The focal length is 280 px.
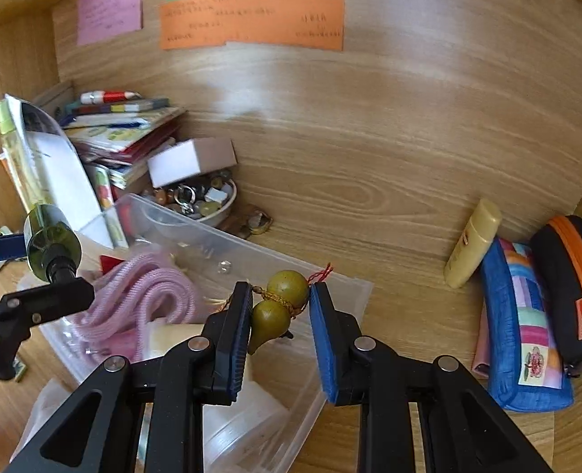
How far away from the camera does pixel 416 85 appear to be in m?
0.208

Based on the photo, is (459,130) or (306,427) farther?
(459,130)

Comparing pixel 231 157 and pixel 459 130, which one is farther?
pixel 231 157

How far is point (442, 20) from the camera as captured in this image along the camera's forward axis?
6.27 inches

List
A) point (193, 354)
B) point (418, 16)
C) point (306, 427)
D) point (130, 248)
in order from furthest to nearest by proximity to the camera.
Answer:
1. point (130, 248)
2. point (418, 16)
3. point (306, 427)
4. point (193, 354)

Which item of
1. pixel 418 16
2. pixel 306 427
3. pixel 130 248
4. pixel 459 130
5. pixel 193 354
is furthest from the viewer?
pixel 130 248

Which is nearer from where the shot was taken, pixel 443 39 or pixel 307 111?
pixel 443 39

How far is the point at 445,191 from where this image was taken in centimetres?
26.2

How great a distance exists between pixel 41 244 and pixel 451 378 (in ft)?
0.669

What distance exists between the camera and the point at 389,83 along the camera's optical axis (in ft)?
0.709

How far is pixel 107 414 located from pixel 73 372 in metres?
0.126

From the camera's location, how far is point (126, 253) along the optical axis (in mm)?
296

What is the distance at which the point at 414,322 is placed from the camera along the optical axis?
0.247 meters

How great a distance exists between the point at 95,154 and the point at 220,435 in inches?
10.88

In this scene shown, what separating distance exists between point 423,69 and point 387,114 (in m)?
0.059

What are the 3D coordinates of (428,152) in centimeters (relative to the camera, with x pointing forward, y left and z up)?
(24.5, -13.8, 8.2)

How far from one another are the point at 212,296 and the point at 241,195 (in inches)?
5.51

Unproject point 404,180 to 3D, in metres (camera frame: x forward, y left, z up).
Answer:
(0.272, -0.121, 0.057)

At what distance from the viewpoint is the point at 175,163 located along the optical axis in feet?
0.839

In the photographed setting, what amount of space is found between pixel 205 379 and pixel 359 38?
0.872 ft

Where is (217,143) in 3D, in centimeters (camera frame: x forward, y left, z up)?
(28.1, 7.9, 10.0)

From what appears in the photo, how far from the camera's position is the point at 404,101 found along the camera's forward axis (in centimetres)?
22.2

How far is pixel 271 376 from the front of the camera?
0.206 meters
